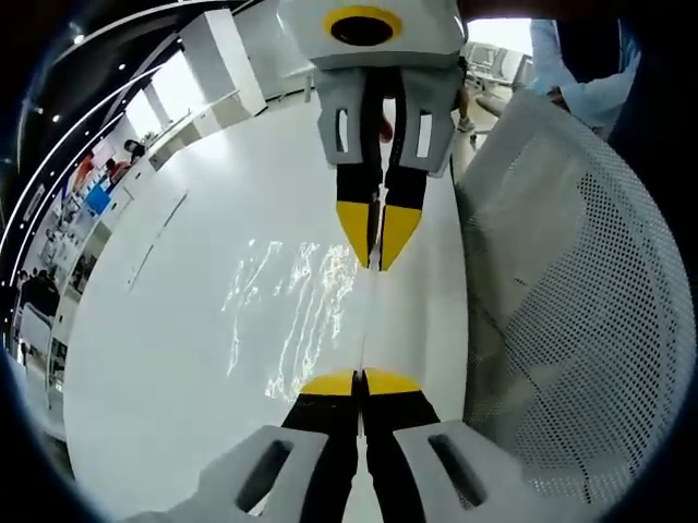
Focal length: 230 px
how much farther is pixel (286, 86) compared to pixel (301, 287)
Answer in millimetres. 3271
What distance is pixel (322, 169) from the camera at? Answer in millimetres. 346
Along the viewing direction, how far away is pixel (389, 213)? Answer in millimetres. 131
Where along the depth axis is pixel (445, 121), counting from the camera? Answer in millimetres. 96
Of the two, pixel (405, 349) and pixel (249, 110), which one is farther back? pixel (249, 110)
